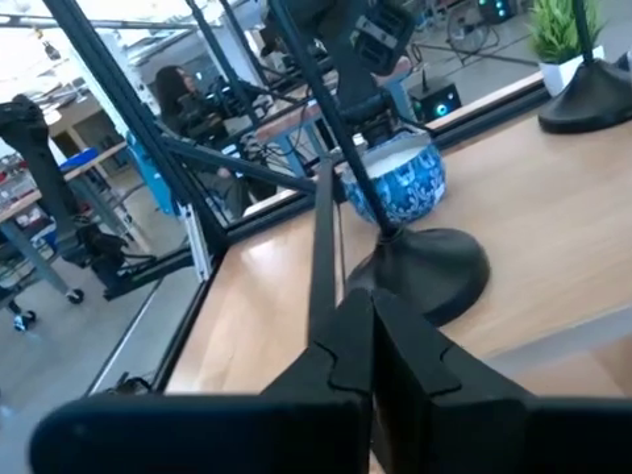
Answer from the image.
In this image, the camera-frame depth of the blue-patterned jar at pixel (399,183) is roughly 9 inches.
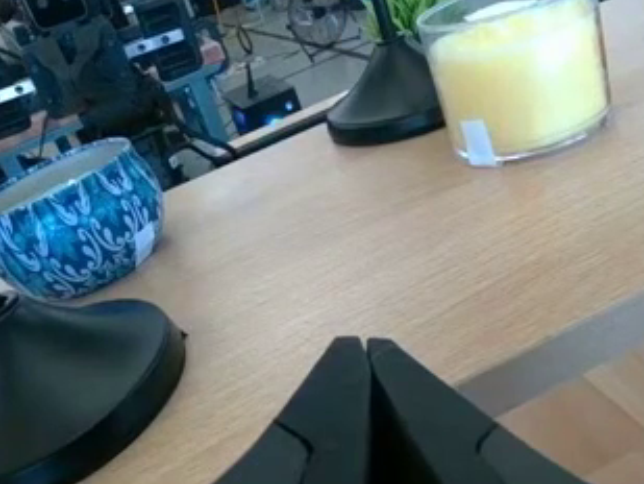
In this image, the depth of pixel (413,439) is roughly 3 inches.
